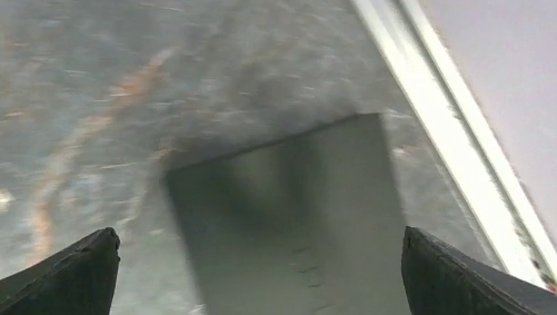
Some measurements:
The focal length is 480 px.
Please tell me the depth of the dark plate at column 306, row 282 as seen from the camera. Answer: 21.2 cm.
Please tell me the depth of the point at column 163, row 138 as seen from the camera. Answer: 22.1 cm.
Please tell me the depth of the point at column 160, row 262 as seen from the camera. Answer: 22.4 cm.
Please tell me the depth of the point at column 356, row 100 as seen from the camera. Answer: 23.8 cm.
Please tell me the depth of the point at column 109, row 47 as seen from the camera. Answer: 21.4 cm.
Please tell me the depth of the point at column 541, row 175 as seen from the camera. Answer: 26.4 cm.
